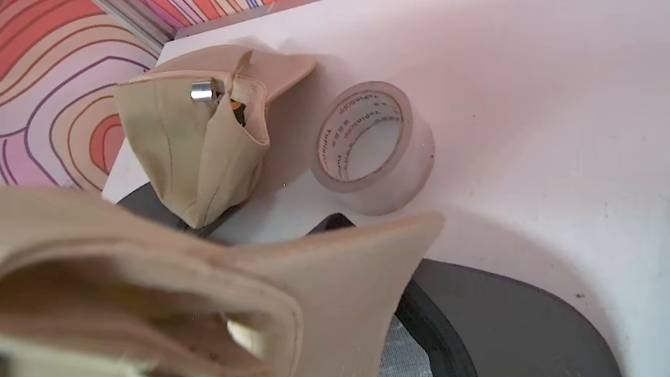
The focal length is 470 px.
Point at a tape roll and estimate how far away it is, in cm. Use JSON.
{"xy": [375, 103], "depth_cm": 41.8}
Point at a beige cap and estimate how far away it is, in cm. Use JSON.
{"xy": [169, 135], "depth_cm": 51.2}
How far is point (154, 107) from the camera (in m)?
0.50
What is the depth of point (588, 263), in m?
0.30
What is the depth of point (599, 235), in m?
0.30
